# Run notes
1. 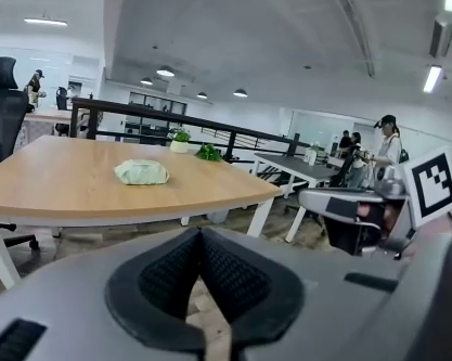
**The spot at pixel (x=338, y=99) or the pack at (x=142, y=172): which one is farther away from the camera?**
spot at pixel (x=338, y=99)

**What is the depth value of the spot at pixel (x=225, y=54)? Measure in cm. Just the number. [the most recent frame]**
424

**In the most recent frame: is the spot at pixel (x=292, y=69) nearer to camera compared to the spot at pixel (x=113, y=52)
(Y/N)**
N

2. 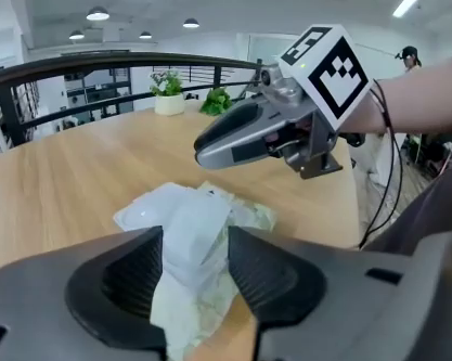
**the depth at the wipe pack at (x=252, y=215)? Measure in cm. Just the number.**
17

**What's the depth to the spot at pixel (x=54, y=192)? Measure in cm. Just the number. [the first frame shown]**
30

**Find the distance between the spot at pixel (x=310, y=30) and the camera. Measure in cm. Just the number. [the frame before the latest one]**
266

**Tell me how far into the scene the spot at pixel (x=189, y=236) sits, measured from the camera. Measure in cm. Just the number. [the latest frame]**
14

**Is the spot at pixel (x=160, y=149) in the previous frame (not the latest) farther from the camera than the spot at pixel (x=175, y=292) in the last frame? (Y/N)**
Y

